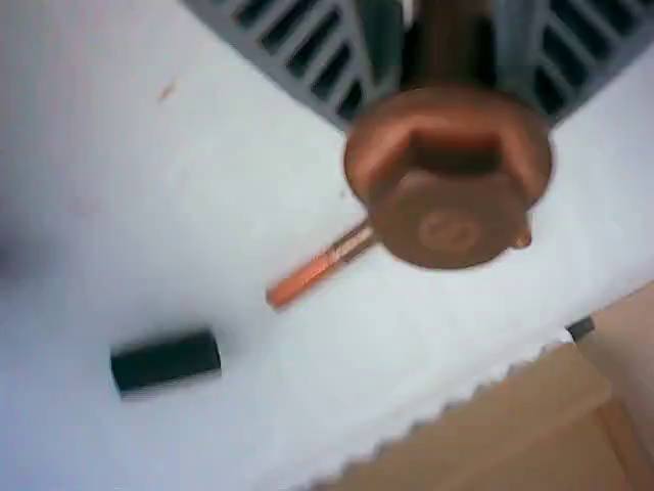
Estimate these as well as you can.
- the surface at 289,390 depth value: 32.1 centimeters
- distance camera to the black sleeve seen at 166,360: 33.3 centimeters
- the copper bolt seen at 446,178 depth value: 6.4 centimeters
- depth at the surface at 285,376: 32.5 centimeters
